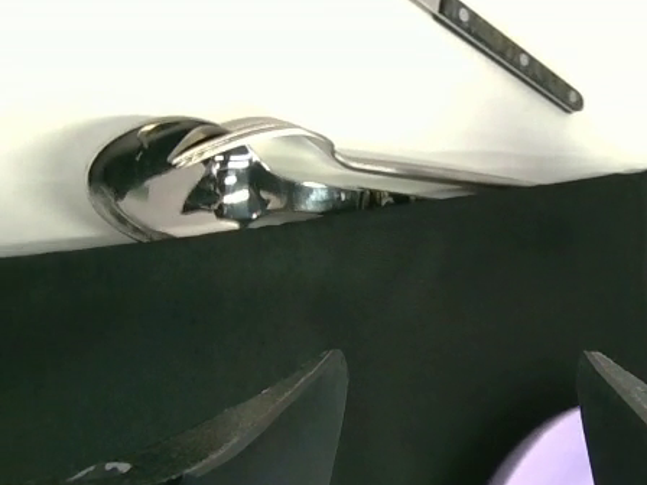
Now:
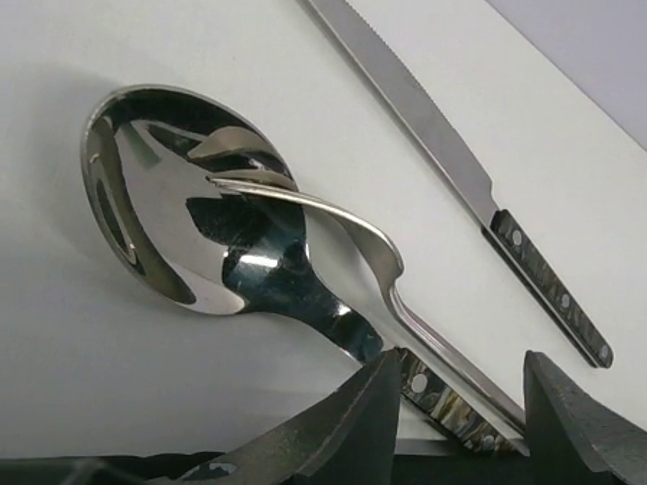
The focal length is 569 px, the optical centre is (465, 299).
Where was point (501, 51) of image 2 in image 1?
out of view
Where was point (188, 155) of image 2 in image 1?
moved
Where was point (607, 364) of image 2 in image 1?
[578, 107]
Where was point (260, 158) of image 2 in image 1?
moved
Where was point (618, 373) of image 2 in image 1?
[594, 115]
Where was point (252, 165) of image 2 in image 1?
moved
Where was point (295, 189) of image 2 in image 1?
moved
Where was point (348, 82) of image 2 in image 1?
out of view
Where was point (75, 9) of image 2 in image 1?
out of view
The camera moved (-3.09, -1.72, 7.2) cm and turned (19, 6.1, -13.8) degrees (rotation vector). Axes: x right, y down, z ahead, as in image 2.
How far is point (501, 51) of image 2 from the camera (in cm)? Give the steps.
Match in image 1: out of view, so can't triangulate
Depth by eye ≈ 23.9 cm
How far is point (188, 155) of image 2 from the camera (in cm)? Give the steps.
Match in image 1: it moved, so can't triangulate
Depth by eye ≈ 12.0 cm
